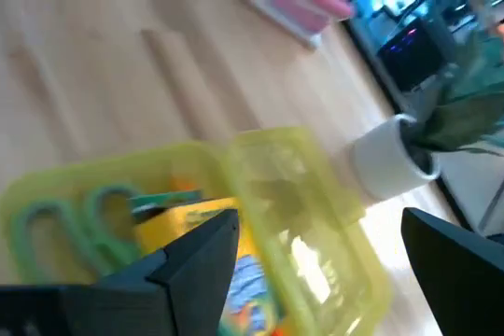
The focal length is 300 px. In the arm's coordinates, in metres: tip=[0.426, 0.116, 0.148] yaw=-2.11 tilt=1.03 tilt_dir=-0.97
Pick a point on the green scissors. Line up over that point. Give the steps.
Green scissors: pixel (63, 229)
Spot straight below the gripper: (186, 284)
Gap right in the image ≈ -0.085 m
Gap up in the image ≈ 0.023 m
Image right, in the arm's axes = (cos(yaw), sin(yaw)) = (cos(-2.11), sin(-2.11)) = (-0.513, -0.858)
Image up, in the arm's axes = (-sin(yaw), cos(yaw)) = (0.858, -0.513)
Move = gap right * image right + gap up * image up = -0.085 * (-0.513, -0.858) + 0.023 * (0.858, -0.513) = (0.063, 0.061) m
Goal = tip + move = (0.426, 0.116) + (0.063, 0.061) = (0.489, 0.177) m
Length of the move = sqrt(0.063^2 + 0.061^2) = 0.088 m
Already lined up (within 0.02 m)? 0.088 >= 0.02, so no
